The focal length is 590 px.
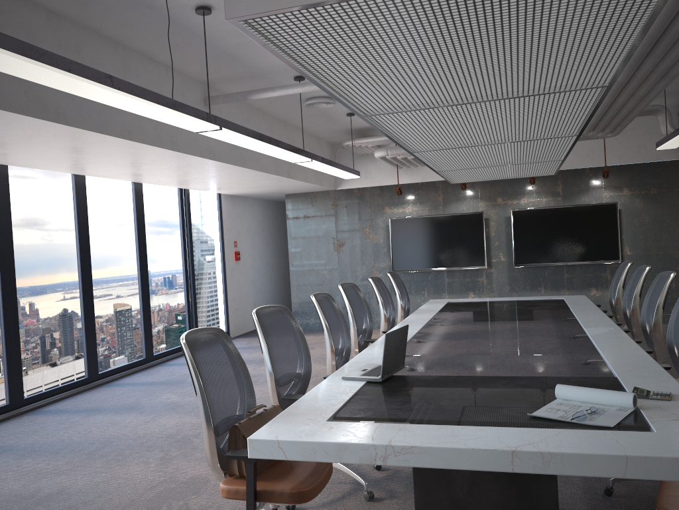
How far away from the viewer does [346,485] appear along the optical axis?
379cm

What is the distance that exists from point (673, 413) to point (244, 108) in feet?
19.3

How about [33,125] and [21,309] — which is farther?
[21,309]

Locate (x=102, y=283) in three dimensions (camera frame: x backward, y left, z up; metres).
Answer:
(-7.46, 3.01, -0.37)

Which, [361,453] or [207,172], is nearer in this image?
[361,453]

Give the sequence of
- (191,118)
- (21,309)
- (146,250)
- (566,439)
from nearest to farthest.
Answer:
(566,439) → (191,118) → (21,309) → (146,250)

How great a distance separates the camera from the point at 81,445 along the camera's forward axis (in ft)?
16.2

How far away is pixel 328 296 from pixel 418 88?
2346mm

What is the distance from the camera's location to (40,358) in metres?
6.45

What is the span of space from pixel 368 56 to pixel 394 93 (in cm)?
67

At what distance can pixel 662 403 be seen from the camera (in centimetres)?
266

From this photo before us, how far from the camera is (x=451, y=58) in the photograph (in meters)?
2.50

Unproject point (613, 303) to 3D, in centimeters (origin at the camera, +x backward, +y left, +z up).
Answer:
(-680, -316, -56)

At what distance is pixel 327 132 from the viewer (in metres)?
9.44

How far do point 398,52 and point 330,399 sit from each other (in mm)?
1745

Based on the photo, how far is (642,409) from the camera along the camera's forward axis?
2595 mm

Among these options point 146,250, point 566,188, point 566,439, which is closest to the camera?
point 566,439

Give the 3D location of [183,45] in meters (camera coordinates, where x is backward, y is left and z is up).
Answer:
(-5.09, 1.35, 1.81)

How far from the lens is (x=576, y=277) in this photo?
9.54 metres

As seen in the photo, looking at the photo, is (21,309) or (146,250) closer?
(21,309)

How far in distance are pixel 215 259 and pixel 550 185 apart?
575 cm

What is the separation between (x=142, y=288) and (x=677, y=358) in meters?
6.57

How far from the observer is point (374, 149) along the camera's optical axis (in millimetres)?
9934
